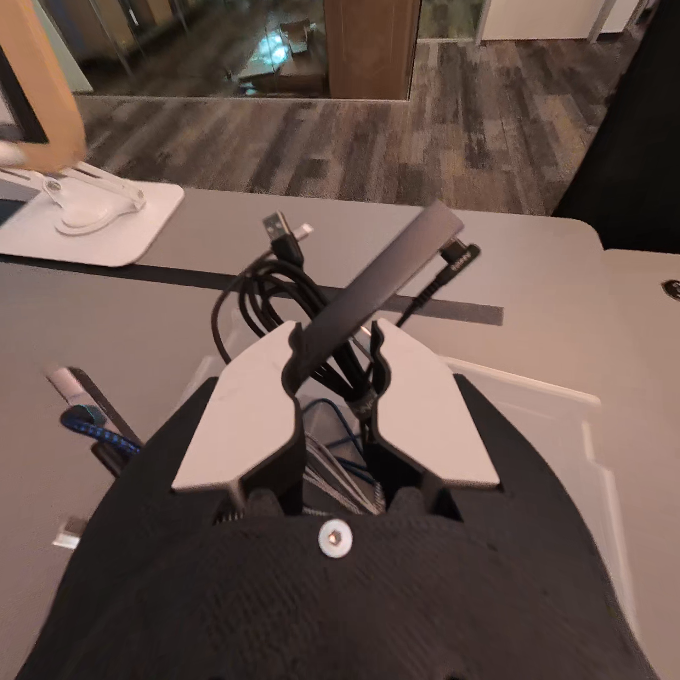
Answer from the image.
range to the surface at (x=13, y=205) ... 0.427 meters
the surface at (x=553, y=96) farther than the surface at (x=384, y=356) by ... 1.923 meters
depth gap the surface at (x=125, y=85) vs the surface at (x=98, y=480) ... 2.332 meters
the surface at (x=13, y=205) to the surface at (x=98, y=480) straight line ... 0.472 meters
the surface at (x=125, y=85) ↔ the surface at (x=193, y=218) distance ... 3.486 meters
